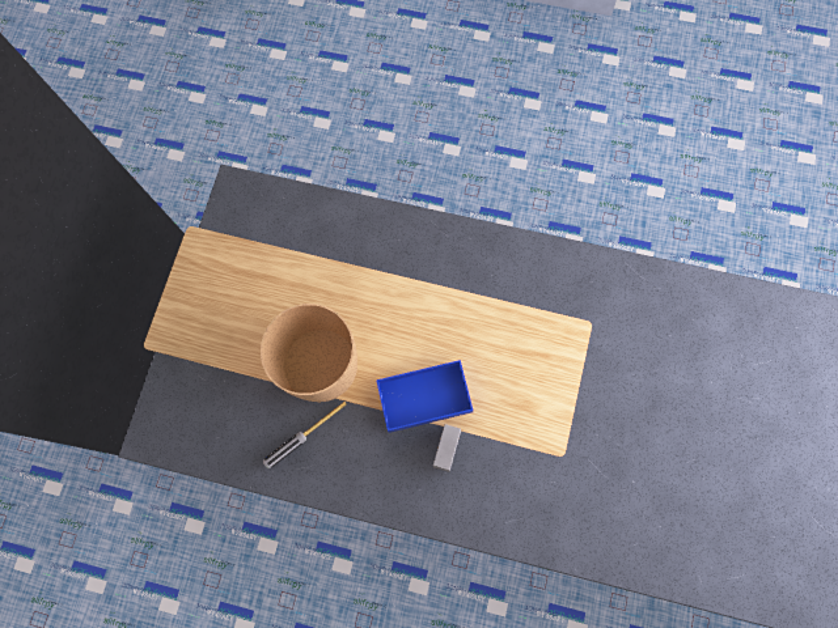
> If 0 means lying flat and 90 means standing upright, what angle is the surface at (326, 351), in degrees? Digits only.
0
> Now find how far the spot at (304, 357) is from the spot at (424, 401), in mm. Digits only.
201
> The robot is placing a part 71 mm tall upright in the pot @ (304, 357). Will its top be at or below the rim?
Yes
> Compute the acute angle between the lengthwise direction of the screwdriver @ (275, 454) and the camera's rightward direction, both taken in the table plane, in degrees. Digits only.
38
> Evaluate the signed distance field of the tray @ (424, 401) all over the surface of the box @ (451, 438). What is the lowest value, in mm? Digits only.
12
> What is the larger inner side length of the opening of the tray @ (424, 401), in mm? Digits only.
127
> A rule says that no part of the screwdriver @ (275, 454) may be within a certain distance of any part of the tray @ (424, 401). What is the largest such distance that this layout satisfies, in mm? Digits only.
53
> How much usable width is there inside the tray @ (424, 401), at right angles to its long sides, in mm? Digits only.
74
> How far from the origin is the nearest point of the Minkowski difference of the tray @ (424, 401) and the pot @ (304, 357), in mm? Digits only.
34
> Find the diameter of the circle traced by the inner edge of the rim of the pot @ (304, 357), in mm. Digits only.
129
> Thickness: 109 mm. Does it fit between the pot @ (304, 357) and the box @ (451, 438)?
Yes
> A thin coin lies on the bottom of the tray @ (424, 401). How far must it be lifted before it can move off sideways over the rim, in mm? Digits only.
21
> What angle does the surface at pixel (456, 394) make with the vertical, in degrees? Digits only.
90
